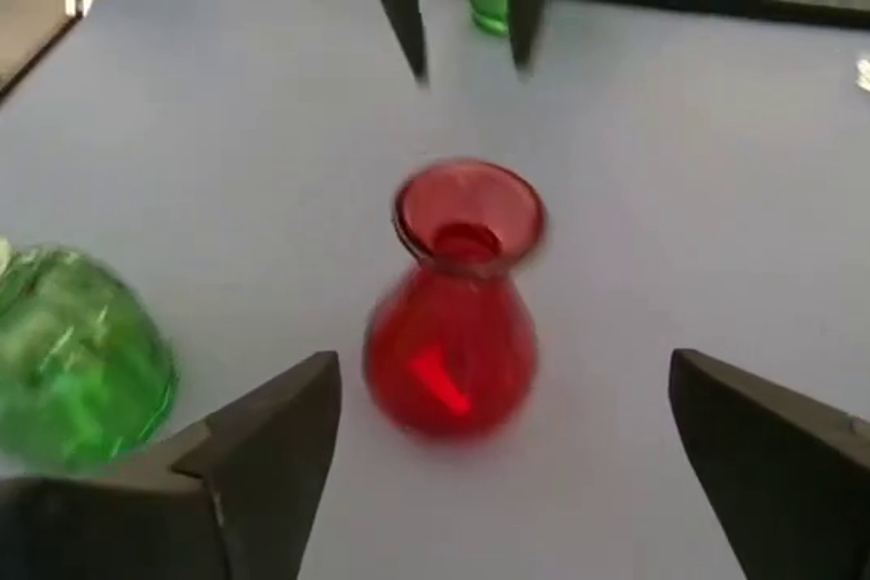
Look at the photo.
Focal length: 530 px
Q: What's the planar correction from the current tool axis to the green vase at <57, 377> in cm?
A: Left by 13cm; down by 3cm
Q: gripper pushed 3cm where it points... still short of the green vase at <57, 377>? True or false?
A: True
